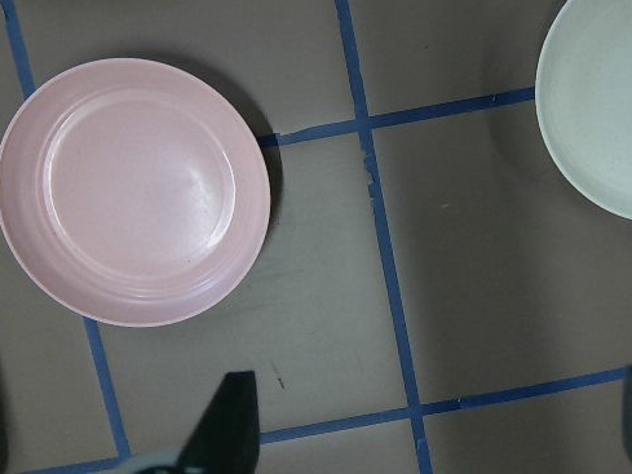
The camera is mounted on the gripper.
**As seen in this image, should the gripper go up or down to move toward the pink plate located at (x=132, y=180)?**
up

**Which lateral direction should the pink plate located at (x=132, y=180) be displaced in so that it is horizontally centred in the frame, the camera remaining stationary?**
right

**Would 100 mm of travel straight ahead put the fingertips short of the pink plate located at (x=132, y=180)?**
yes

